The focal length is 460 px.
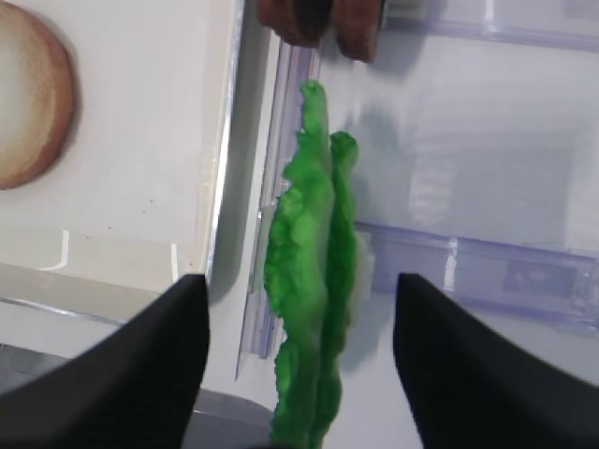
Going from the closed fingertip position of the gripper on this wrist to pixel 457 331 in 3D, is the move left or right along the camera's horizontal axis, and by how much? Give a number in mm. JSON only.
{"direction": "right", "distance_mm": 30}

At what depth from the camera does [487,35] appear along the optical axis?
0.701 ft

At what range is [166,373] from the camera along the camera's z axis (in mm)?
88

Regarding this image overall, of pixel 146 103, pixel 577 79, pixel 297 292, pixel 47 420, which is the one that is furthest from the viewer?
pixel 146 103

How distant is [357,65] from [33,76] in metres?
0.160

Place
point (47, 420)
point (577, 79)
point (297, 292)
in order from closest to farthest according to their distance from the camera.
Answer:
point (47, 420) → point (297, 292) → point (577, 79)

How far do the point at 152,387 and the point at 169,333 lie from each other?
0.47 inches

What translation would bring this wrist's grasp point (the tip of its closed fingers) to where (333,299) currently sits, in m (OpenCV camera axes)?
(0.009, 0.000, 0.006)

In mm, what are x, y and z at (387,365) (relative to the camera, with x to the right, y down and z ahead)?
(44, 80, 236)

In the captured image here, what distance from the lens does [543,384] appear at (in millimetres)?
69

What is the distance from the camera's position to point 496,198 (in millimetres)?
220

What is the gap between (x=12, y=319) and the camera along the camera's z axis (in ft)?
0.859

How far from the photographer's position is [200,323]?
11.1 centimetres

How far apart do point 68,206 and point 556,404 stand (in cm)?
24.8

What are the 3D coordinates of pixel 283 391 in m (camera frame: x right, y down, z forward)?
(-0.005, 0.045, 0.114)

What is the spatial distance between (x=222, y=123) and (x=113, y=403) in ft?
0.592

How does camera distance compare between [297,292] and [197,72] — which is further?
[197,72]

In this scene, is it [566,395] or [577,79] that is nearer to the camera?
[566,395]

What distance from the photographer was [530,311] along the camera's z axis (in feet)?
0.730

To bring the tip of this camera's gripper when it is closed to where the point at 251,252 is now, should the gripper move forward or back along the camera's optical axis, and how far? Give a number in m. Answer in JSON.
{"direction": "forward", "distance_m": 0.116}

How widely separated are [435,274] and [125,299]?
0.159 meters

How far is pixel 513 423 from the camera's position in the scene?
2.31 inches

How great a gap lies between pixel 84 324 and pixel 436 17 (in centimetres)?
24.4

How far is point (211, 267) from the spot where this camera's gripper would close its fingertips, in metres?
0.116

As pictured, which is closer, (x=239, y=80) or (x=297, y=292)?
(x=297, y=292)

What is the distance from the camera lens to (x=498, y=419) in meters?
0.063

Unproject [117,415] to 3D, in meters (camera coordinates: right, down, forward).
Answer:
(-0.026, 0.029, 0.065)
